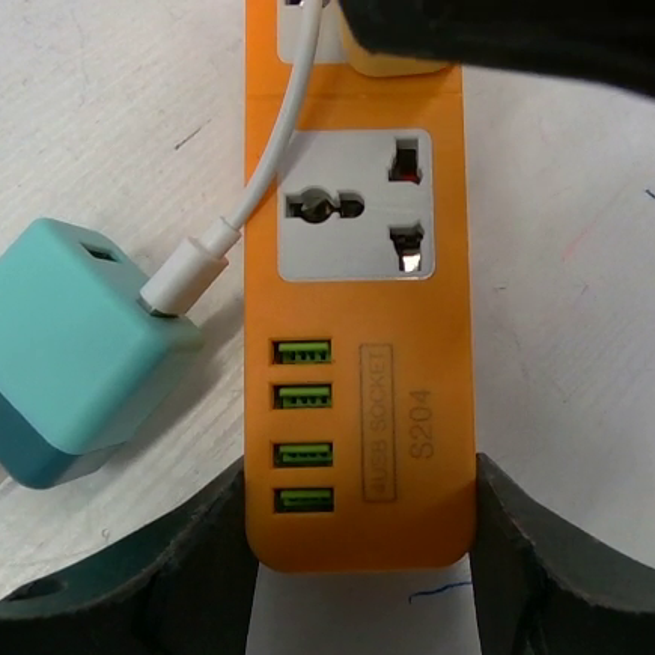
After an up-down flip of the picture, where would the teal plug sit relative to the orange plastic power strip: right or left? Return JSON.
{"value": "left"}

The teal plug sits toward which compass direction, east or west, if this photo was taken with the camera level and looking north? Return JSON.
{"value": "west"}

